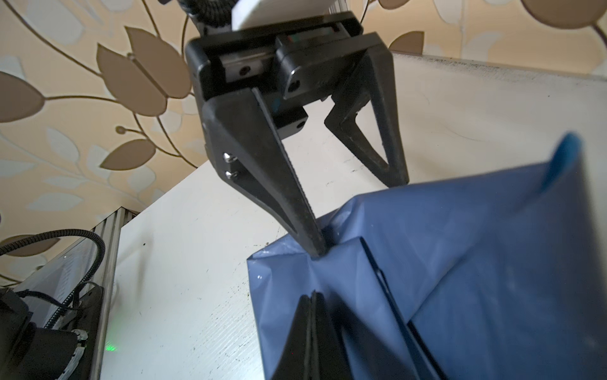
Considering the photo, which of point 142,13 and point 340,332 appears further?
point 142,13

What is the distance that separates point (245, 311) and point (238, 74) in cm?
24.7

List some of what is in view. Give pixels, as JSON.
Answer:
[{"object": "paper", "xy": [459, 262]}]

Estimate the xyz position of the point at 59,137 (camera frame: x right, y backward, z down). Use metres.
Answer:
(-0.505, -0.430, -0.090)

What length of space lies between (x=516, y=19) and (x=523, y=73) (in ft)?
0.26

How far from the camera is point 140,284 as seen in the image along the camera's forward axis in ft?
1.16

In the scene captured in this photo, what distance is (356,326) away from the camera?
0.271ft

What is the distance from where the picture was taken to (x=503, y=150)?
25.6 centimetres

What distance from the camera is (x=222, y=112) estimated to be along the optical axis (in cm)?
9.9

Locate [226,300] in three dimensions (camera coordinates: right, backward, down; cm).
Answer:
(-10.5, -27.4, 13.7)

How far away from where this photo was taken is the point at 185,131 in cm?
54.5

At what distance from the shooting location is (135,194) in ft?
1.81

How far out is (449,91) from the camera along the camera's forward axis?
13.82 inches

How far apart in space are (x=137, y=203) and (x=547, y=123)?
0.81 meters

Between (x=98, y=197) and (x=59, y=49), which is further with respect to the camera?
(x=98, y=197)

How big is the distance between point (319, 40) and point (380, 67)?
3.8 centimetres

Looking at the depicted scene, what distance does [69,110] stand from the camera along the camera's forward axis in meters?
0.42

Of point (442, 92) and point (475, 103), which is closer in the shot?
point (475, 103)
